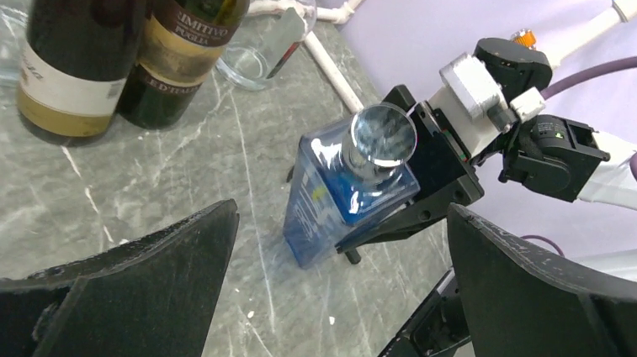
Q: Would a ruler show the silver cap located at [379, 138] as wider than 0.05 m?
A: No.
